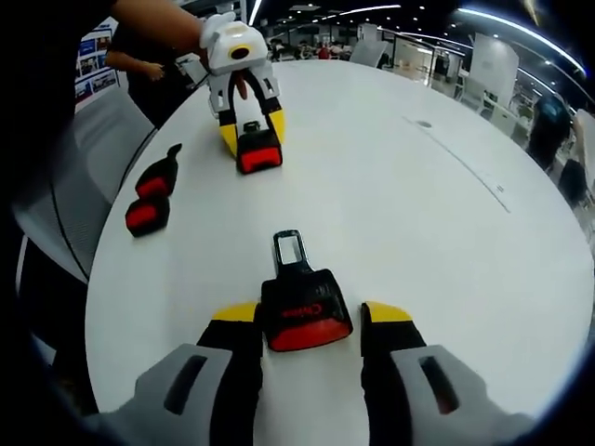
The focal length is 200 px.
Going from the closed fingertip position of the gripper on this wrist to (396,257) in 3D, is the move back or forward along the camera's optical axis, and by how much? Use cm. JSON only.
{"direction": "forward", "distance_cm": 2.6}

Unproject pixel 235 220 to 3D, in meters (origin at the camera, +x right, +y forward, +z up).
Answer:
(-0.067, 0.184, -0.001)

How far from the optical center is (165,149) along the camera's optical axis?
321 mm

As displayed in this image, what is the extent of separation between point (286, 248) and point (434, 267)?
12.9 cm

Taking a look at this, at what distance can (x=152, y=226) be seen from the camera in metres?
0.166

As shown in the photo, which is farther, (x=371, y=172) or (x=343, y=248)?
(x=371, y=172)

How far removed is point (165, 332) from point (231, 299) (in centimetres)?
6.8

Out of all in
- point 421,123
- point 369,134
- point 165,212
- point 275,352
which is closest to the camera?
point 275,352

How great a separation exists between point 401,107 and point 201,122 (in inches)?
20.70

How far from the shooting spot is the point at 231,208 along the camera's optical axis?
0.640 feet

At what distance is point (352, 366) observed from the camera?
0.100m

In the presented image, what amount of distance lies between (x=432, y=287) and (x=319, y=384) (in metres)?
0.114

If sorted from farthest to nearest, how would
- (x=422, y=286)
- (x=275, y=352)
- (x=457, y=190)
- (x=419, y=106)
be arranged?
(x=419, y=106)
(x=457, y=190)
(x=422, y=286)
(x=275, y=352)

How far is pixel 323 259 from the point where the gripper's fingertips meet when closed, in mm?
43

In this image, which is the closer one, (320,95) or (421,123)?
(421,123)

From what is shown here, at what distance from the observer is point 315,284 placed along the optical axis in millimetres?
115

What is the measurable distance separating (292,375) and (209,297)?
0.085m

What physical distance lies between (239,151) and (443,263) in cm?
24.6

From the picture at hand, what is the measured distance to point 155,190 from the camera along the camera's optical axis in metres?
0.195

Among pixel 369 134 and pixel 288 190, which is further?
pixel 369 134

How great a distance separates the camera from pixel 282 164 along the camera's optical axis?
0.236 metres

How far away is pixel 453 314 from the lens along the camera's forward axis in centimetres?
11.2

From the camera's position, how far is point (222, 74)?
0.642 feet

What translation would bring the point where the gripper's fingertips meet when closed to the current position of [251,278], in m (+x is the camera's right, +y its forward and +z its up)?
(-0.045, 0.020, 0.016)

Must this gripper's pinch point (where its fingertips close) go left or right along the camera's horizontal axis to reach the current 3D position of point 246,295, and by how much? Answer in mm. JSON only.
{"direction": "left", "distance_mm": 47}

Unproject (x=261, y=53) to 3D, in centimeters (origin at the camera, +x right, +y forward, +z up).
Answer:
(-5.4, 17.9, 21.0)

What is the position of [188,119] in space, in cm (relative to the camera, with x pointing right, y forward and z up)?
(-33.1, 43.9, 28.6)
